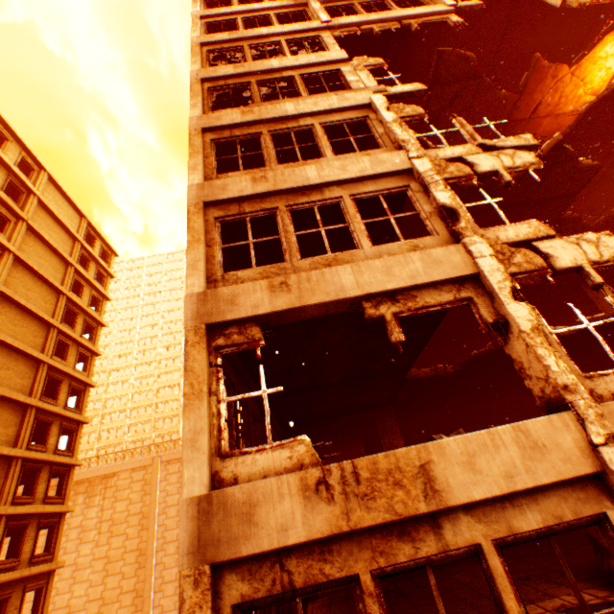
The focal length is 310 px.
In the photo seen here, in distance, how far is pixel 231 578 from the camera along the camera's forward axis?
3316 mm

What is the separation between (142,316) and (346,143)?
236 feet

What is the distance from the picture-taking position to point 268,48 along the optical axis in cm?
1143

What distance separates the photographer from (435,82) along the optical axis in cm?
1416

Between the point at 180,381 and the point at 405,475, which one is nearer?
the point at 405,475

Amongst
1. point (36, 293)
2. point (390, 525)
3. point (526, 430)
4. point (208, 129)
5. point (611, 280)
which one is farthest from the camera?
point (36, 293)

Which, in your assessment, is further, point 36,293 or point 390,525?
point 36,293

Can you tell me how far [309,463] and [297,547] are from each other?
2.77ft

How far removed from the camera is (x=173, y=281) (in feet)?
246

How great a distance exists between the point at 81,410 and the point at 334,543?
93.2 ft

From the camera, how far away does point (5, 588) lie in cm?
1645

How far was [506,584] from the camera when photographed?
3.19m

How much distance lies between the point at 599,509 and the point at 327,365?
5.46 meters

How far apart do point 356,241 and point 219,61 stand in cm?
976

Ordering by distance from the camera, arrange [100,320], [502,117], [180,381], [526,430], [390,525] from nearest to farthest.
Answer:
1. [390,525]
2. [526,430]
3. [502,117]
4. [100,320]
5. [180,381]

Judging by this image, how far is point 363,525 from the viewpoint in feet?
11.2

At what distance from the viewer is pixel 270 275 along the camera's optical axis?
5.50m

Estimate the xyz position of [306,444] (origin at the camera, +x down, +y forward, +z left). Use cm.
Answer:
(179, 400, 1)

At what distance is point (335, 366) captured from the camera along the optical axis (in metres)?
8.30

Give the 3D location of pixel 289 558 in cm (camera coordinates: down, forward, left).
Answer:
(277, 338, 20)

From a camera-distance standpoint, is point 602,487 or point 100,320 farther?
point 100,320

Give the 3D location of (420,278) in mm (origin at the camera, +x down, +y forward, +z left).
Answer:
(-475, 5156, -1909)

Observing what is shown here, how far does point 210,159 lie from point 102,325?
92.0 ft
